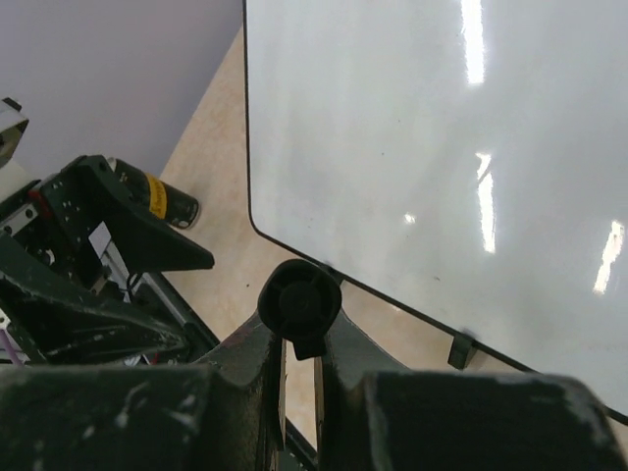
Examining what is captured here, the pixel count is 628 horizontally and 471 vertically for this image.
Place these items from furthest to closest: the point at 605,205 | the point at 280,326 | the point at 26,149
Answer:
1. the point at 26,149
2. the point at 605,205
3. the point at 280,326

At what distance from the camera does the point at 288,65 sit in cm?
36.4

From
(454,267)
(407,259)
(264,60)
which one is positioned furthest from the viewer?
(264,60)

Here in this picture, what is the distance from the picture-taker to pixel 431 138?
26.9 cm

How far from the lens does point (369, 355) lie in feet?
0.26

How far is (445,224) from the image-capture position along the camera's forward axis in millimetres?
275

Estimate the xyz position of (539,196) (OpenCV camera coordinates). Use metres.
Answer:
(0.132, -0.025, 0.223)

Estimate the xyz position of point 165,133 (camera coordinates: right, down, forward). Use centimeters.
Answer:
(-30.3, -21.4, 78.0)

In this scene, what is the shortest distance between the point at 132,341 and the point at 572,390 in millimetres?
253

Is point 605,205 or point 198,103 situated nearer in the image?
point 605,205

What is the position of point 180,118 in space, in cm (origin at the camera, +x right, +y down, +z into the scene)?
(-27.5, -24.8, 78.8)

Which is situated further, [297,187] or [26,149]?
[26,149]

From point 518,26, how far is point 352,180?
0.528ft

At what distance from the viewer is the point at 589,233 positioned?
0.21 m

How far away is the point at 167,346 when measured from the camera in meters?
0.25

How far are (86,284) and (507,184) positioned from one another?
30.1 cm

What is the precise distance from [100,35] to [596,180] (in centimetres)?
75.5

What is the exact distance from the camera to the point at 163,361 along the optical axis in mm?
532

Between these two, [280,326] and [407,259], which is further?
[407,259]

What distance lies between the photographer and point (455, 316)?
0.28m

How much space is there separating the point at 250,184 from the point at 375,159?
0.20m

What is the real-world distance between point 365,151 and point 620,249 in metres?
0.18

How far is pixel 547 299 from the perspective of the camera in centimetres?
23.3
